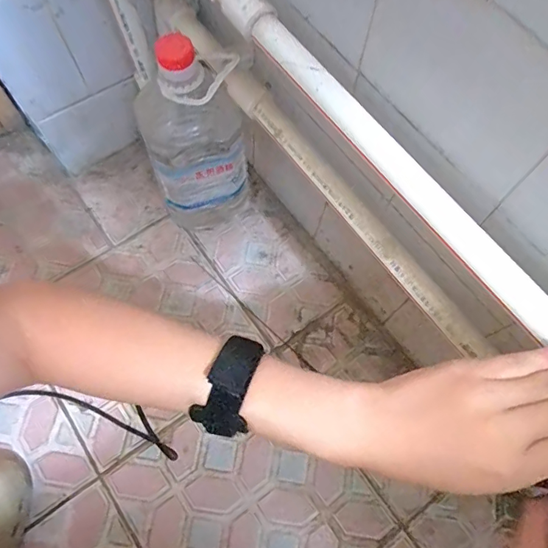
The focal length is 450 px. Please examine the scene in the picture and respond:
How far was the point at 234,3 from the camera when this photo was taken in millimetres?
375

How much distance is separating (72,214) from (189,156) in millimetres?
233

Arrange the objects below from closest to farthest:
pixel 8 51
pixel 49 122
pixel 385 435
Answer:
pixel 385 435 < pixel 8 51 < pixel 49 122

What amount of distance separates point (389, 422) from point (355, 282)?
330 millimetres

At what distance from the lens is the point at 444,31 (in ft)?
0.98

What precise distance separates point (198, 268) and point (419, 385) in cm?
41.7

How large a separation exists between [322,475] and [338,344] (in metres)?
0.16

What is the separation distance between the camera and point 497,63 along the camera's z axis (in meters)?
0.28

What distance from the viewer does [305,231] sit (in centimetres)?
63.3

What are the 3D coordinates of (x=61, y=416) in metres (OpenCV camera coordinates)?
(-0.259, 0.174, 0.551)

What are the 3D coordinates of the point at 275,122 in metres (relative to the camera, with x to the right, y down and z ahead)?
(0.002, -0.151, 0.449)

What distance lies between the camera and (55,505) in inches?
20.23

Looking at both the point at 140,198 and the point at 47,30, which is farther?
the point at 140,198

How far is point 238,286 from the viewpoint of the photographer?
0.62 m

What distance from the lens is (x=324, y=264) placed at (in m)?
0.63

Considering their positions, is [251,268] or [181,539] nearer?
[181,539]

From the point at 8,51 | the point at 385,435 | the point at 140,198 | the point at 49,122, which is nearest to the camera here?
the point at 385,435

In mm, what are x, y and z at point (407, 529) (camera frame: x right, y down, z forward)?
(154, 295, 521)

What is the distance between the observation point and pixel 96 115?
62.2 cm

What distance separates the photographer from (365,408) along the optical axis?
26.6 centimetres

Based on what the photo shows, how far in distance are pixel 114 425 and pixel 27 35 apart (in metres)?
0.46

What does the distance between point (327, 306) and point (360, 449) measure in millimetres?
355
